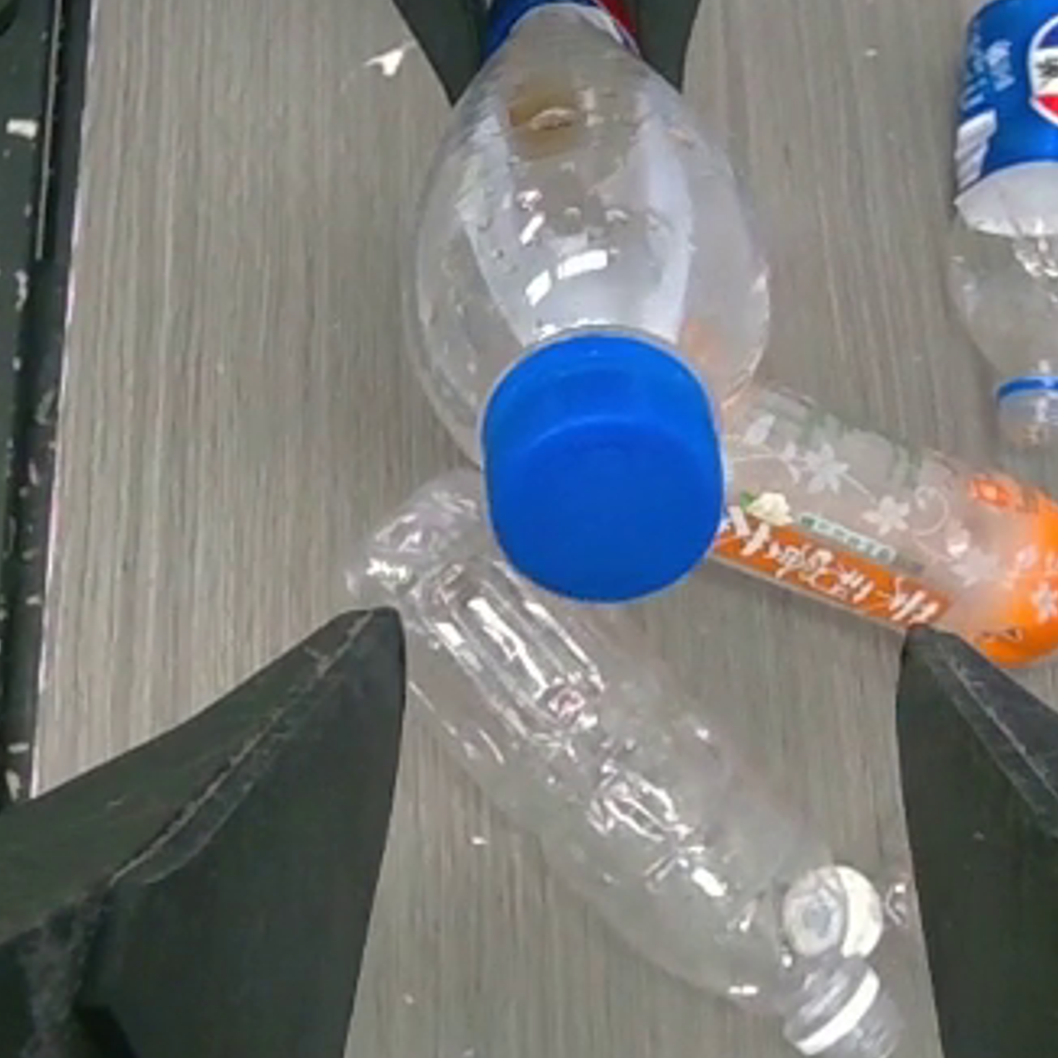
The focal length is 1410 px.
- right or left: to end up in the horizontal centre of the frame, which way does the orange bottle move?
- left
- To be at the orange bottle, must the blue cap near (598, 420) go farther from the camera or closer to it?
- farther
- If the robot picked up the blue cap near (598, 420), would it need to carry it left or right to reach the Pepsi label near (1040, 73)?
- right
- To reach where the Pepsi label sits, must the blue cap near (598, 420) move closer to the camera or farther from the camera?
- farther
